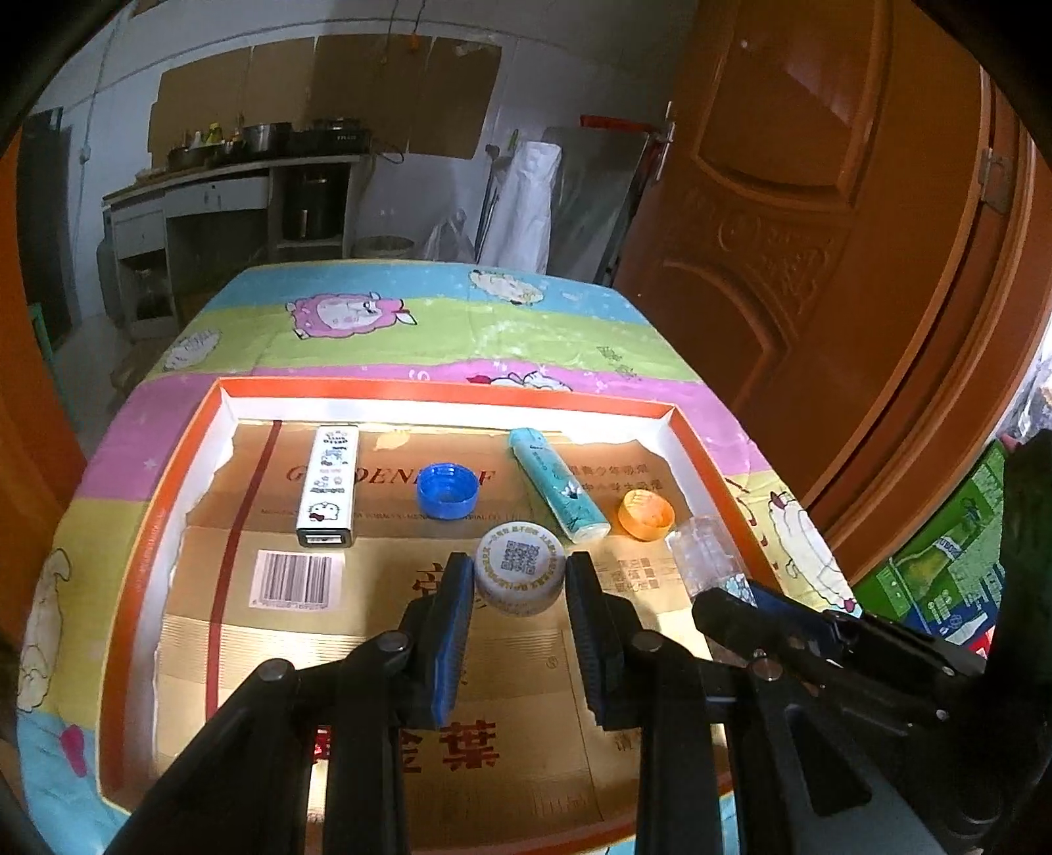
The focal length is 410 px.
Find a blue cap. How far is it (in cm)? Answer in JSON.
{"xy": [447, 490], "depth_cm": 19.9}
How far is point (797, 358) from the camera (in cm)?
51.7
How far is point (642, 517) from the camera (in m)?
0.206
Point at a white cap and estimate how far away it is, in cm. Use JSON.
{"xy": [520, 576], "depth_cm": 11.9}
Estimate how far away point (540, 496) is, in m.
0.218
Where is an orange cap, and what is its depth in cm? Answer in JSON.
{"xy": [645, 513], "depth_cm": 21.0}
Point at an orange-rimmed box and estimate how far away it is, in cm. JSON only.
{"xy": [447, 390], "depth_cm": 22.9}
